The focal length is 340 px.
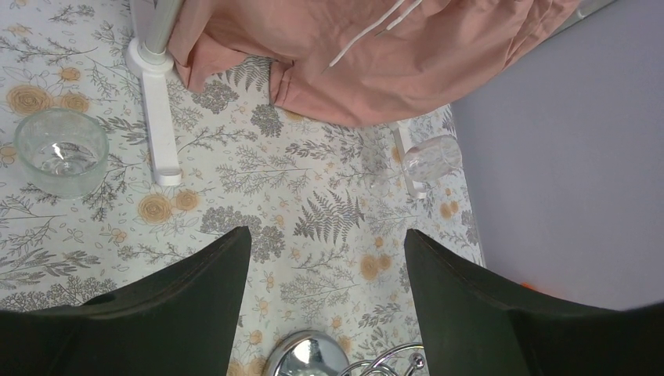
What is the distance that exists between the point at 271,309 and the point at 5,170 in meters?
0.354

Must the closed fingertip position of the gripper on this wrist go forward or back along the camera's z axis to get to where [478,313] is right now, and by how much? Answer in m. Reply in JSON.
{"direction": "back", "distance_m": 0.073}

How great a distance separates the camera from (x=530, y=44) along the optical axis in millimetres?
470

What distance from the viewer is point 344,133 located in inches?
26.28

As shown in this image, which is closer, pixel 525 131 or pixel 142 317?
pixel 142 317

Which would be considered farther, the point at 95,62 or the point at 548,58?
the point at 548,58

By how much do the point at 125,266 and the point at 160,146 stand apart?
6.14 inches

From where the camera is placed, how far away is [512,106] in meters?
0.864

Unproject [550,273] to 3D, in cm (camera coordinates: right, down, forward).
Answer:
(50.5, 19.2, 77.8)

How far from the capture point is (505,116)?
2.880ft

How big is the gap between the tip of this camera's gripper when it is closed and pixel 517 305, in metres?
0.091

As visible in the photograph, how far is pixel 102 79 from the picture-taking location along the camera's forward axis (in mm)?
438

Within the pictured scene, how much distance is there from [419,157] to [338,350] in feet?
1.105

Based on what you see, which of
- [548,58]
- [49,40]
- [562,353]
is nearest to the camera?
[562,353]

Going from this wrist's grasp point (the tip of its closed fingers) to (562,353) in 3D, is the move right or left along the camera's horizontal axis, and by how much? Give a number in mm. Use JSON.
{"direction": "right", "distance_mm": 39}

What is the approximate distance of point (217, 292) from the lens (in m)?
0.105

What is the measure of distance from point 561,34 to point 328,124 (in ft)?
1.980

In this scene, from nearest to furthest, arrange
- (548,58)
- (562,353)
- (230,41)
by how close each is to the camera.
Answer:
(562,353) → (230,41) → (548,58)

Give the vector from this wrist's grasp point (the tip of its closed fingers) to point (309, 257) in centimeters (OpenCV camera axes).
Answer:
(-3.7, 8.9, 40.2)

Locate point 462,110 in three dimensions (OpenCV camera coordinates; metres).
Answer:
(0.376, -0.238, 0.981)

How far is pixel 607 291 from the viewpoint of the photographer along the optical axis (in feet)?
2.261

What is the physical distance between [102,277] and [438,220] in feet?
2.098

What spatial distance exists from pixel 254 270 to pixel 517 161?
70.8cm

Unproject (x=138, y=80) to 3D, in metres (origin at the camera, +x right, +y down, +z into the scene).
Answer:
(-0.271, -0.155, 0.464)

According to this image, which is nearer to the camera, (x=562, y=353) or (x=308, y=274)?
(x=562, y=353)

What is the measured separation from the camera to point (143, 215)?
42.6 centimetres

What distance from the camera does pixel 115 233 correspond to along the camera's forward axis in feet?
1.322
